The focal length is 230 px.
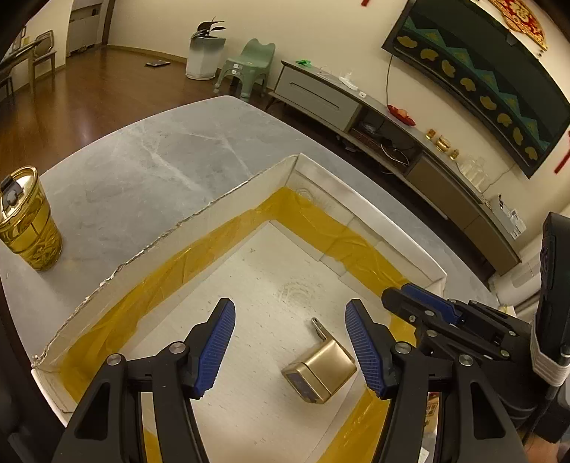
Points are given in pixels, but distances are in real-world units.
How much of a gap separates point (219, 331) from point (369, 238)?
198mm

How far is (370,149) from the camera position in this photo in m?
1.361

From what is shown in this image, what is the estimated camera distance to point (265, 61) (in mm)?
1463

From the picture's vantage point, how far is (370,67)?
1.243 m

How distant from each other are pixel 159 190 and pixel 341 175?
0.358 m

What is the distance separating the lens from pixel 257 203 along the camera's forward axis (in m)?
0.235

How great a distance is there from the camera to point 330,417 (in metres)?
0.184

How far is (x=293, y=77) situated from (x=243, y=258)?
1.495 m

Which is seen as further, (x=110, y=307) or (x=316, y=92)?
(x=316, y=92)

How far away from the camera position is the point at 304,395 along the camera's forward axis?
18.4cm

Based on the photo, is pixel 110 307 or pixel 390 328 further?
pixel 390 328

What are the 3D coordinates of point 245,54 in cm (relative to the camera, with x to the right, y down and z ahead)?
(-33.1, -146.5, 144.9)

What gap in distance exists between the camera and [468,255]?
1351 millimetres

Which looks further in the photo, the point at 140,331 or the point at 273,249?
the point at 273,249

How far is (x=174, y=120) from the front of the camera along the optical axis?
41.1 centimetres

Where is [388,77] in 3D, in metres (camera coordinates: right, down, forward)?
(0.713, -1.100, 1.225)

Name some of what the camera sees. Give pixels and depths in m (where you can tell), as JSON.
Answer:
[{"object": "metal nail clipper", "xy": [320, 329], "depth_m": 0.241}, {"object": "small gold box", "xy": [320, 370], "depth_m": 0.176}, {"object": "grey marble table", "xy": [148, 158], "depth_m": 0.324}, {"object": "white cardboard box", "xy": [177, 229], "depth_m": 0.135}, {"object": "gold lidded tumbler", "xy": [25, 218]}]

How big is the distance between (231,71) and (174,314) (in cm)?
181.4
